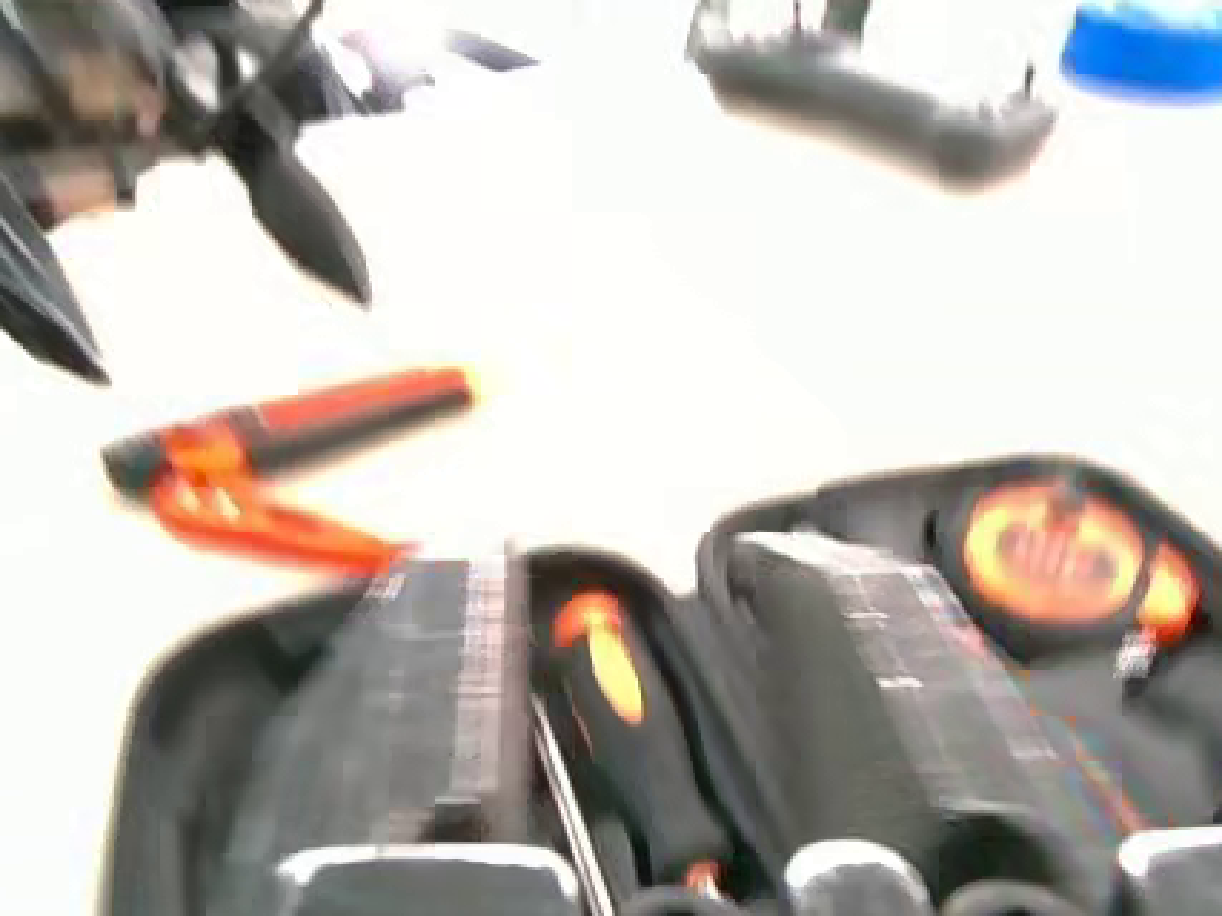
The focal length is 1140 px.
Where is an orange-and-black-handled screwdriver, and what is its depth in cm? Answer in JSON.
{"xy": [613, 691], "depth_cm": 27.9}
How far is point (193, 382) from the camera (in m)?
0.470
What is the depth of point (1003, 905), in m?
0.062
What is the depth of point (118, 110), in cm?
28.0
